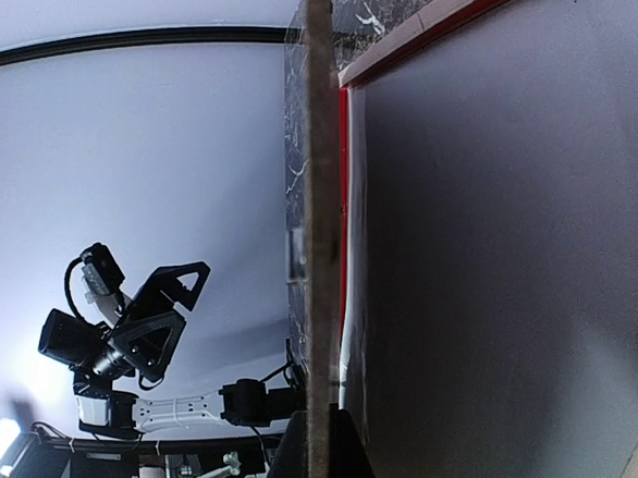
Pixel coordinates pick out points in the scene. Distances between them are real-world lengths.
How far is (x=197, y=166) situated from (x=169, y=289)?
42.4 centimetres

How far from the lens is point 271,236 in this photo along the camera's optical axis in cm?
82.7

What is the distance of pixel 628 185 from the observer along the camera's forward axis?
9.2cm

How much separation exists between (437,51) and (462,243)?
0.11 meters

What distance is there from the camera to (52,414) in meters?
0.74

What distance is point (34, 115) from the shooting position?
2.191 ft

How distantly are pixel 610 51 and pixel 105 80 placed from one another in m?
0.90

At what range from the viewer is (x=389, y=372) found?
29.2 cm

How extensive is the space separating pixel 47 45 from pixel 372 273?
892 millimetres

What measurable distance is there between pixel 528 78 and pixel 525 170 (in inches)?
1.58

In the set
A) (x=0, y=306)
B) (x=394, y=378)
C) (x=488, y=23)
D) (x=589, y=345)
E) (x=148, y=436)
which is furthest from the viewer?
(x=148, y=436)

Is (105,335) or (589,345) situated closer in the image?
(589,345)

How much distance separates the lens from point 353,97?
335 mm

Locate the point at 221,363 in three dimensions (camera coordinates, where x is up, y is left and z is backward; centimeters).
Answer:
(-29.3, 23.0, -82.9)

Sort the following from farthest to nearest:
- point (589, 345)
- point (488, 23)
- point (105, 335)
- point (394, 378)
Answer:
point (105, 335) → point (394, 378) → point (488, 23) → point (589, 345)

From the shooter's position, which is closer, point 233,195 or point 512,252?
point 512,252

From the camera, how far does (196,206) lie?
2.575ft

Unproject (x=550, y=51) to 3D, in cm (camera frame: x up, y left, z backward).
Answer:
(7.5, -9.3, -11.7)

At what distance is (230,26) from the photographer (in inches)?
28.81

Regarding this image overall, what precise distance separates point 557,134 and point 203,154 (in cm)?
75.6

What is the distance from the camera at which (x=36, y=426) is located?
0.73 m

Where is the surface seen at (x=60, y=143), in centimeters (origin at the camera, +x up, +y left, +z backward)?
(21.8, 59.2, -69.4)

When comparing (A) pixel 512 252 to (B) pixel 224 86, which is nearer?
(A) pixel 512 252
